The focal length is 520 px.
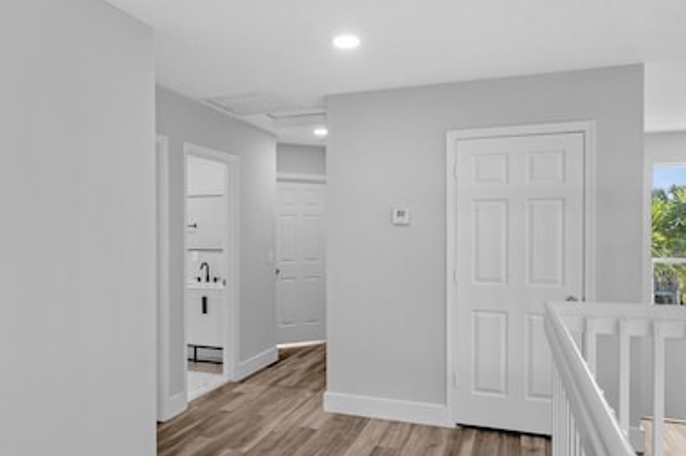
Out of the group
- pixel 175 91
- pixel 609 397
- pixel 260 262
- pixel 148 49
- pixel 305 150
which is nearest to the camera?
pixel 148 49

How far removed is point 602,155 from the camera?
3300mm

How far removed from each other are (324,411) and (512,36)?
9.40ft

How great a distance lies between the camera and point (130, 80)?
2.50m

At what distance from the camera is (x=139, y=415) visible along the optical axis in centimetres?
255

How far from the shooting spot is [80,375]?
220cm

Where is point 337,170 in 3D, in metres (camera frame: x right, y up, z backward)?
(-0.04, 0.44, -3.94)

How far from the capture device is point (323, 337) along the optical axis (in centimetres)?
635

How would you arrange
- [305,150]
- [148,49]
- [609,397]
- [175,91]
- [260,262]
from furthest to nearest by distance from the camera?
[305,150] > [260,262] > [175,91] > [609,397] > [148,49]

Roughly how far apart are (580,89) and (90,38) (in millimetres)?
2837

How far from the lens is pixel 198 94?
397 cm

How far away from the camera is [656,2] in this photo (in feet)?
7.75

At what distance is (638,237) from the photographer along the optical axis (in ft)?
10.6

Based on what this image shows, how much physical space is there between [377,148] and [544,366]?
1.90 m

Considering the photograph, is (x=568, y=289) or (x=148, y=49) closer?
(x=148, y=49)

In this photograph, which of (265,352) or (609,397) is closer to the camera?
(609,397)

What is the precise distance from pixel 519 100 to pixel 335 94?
132 centimetres

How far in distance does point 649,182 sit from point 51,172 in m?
5.89

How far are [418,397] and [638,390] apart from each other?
56.3 inches

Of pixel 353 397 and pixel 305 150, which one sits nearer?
pixel 353 397

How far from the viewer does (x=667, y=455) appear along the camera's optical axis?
10.9ft

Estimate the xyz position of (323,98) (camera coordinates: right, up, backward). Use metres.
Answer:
(-0.15, 1.00, -4.04)

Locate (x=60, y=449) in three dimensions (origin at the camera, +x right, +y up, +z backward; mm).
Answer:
(-1152, -903, -2097)
